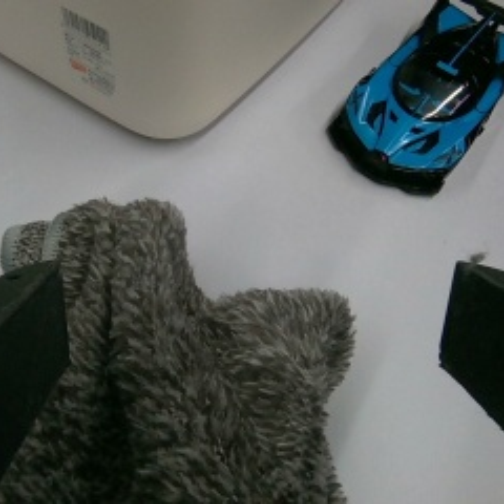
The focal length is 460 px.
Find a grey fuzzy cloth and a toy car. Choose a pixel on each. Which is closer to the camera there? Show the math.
Grey fuzzy cloth: at (181, 421), depth ≈ 10.0 cm
Toy car: at (408, 124), depth ≈ 23.3 cm
Depths: 10.0 < 23.3
Answer: grey fuzzy cloth
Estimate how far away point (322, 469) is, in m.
0.103
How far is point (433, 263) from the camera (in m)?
0.217
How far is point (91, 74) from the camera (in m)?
0.212
